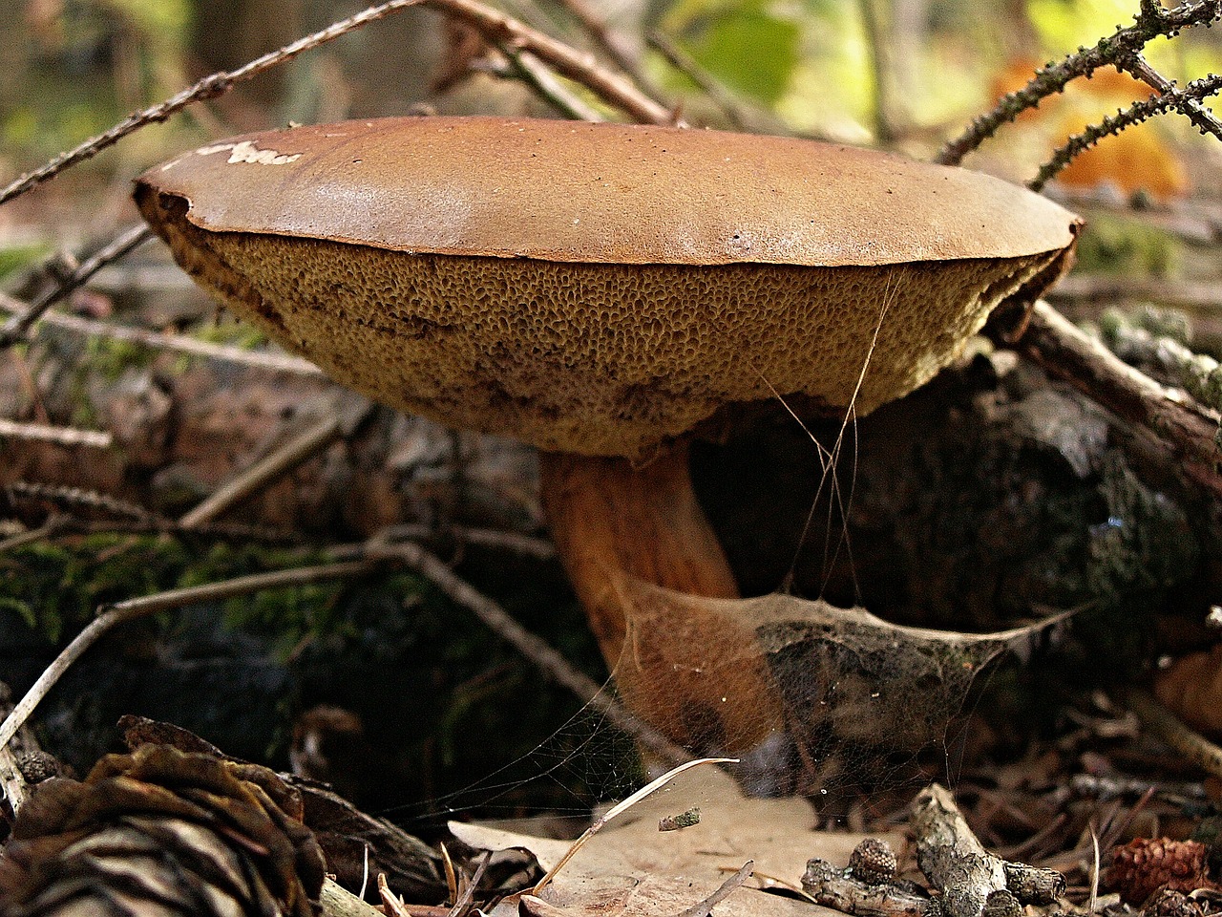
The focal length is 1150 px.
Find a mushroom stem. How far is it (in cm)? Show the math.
Location: (631, 533)
Edges: (542, 455), (736, 597)
Span in pixels = √((736 - 542)² + (597 - 455)²) = 240 px
True span ≈ 2.9 cm
Depth = focal length · true span / span in pixels = 1150 · 2.9 / 240 = 13.9 cm
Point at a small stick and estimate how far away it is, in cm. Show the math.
Location: (527, 645)
Edges: (370, 544), (688, 759)
Span in pixels = √((688 - 370)² + (759 - 544)²) = 384 px
True span ≈ 5.0 cm
Depth = focal length · true span / span in pixels = 1150 · 5.0 / 384 = 15.0 cm
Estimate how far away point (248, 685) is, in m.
0.15
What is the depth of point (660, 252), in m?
0.10
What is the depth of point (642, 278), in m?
0.10
